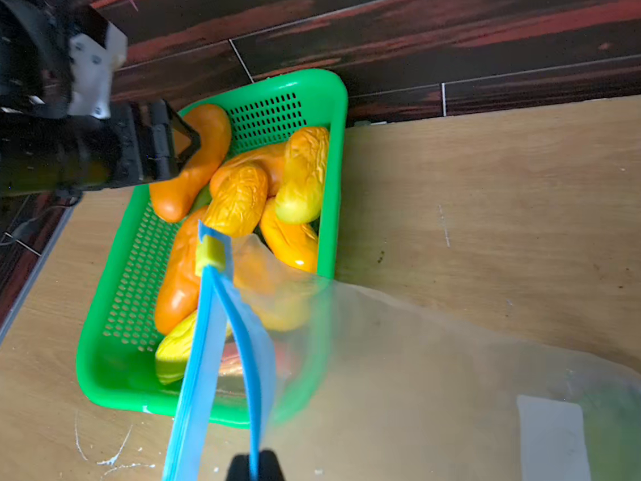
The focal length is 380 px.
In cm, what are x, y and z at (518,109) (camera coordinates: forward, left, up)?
(47.1, -20.6, 13.2)

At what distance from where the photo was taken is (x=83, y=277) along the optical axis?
1.778 ft

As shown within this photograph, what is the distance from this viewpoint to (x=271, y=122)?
1.633 ft

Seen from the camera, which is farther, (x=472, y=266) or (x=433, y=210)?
(x=433, y=210)

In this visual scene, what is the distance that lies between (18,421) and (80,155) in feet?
1.32

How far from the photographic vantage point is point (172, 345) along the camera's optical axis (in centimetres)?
38.0

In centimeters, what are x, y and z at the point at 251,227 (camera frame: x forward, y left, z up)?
(40.1, 7.5, 1.3)

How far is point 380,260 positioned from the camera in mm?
423

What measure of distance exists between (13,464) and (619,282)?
2.191 feet

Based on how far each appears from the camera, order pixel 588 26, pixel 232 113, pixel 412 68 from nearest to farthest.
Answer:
1. pixel 588 26
2. pixel 412 68
3. pixel 232 113

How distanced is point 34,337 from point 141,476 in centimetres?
30.3

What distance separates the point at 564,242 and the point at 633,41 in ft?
0.57

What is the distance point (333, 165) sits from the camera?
0.38 metres

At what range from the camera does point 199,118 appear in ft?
1.50

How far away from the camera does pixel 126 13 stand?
17.41 inches

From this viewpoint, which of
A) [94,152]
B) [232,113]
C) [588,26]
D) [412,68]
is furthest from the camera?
[232,113]

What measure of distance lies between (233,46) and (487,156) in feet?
1.03

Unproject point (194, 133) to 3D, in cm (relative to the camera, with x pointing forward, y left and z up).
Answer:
(36.3, 12.6, 9.9)

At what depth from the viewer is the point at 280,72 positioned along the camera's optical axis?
486mm

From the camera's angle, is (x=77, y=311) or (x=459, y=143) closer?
(x=459, y=143)

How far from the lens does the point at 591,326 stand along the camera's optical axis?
346 millimetres

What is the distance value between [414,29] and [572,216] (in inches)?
8.73

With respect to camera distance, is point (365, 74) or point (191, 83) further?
point (191, 83)
